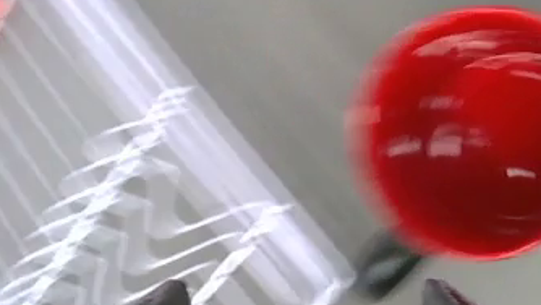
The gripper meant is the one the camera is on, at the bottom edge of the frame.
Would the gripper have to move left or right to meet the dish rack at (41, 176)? Left
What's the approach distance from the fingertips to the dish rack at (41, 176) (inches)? Approx. 10.9 in
